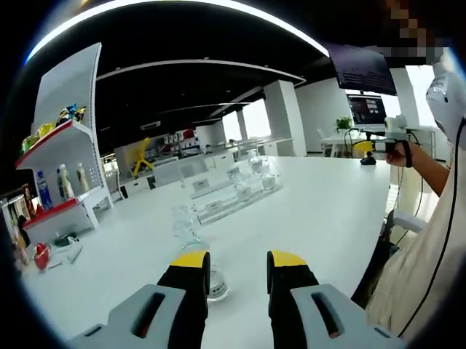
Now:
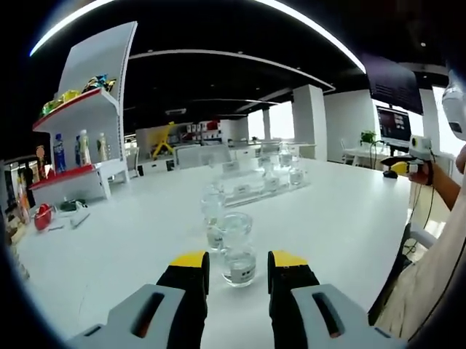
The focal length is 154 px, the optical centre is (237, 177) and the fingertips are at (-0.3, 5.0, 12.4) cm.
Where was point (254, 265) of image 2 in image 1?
[222, 282]
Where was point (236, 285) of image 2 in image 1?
[212, 299]
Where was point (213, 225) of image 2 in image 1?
[191, 244]
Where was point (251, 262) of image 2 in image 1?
[219, 281]
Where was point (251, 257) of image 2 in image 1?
[218, 276]
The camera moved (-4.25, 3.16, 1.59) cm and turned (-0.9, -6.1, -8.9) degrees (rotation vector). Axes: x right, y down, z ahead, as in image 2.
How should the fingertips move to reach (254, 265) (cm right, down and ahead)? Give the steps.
Same point in image 1: (222, 282)
Lens distortion: too large to triangulate
Depth ≈ 16.2 cm
Right of the camera ≈ 2.0 cm
Down from the camera ≈ 10.5 cm
From the fingertips = (right, down, depth) - fingertips = (2.0, 10.5, 16.2) - (-0.3, 5.0, 12.4) = (2.3, 5.5, 3.8) cm
Between the fingers? no
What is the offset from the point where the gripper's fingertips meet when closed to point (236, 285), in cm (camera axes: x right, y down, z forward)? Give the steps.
Same point in image 1: (212, 299)
Lens distortion: too large to triangulate
Depth ≈ 15.8 cm
Right of the camera ≈ -0.2 cm
Down from the camera ≈ 13.6 cm
From the fingertips = (right, down, depth) - fingertips = (-0.2, 13.6, 15.8) - (-0.3, 5.0, 12.4) = (0.1, 8.6, 3.4) cm
Between the fingers? no
